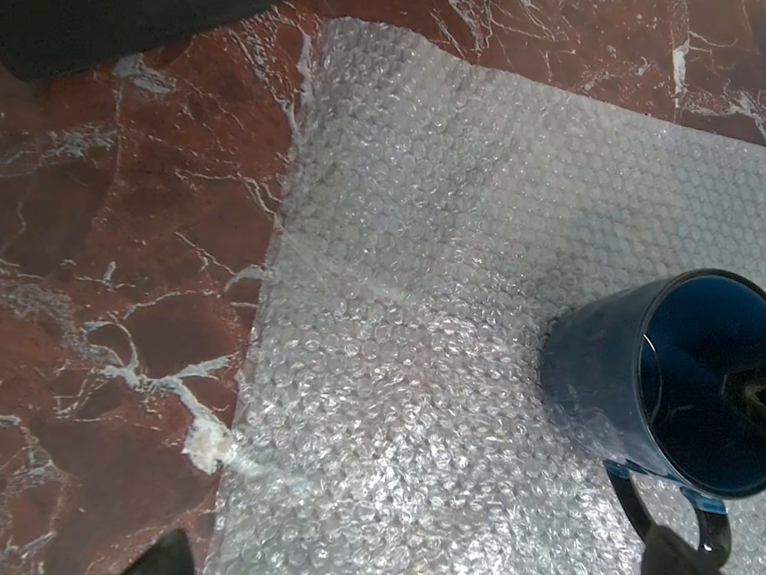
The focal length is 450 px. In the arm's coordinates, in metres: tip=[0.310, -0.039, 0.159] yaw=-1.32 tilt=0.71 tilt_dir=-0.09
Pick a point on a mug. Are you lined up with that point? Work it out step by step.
Mug: pixel (597, 377)
Going straight down, the gripper lands at: (336, 451)
Offset right in the image: about 0.116 m
Offset up in the image: about 0.034 m
Image right, in the arm's axes = (cos(yaw), sin(yaw)) = (cos(-1.32), sin(-1.32)) = (0.248, -0.969)
Image up, in the arm's axes = (-sin(yaw), cos(yaw)) = (0.969, 0.248)
Move = offset right * image right + offset up * image up = 0.116 * (0.248, -0.969) + 0.034 * (0.969, 0.248) = (0.062, -0.104) m
New position = tip + move = (0.310, -0.039) + (0.062, -0.104) = (0.372, -0.143) m
Length of the move = sqrt(0.062^2 + (-0.104)^2) = 0.121 m
Lined up (within 0.02 m)? 0.121 >= 0.02, so no
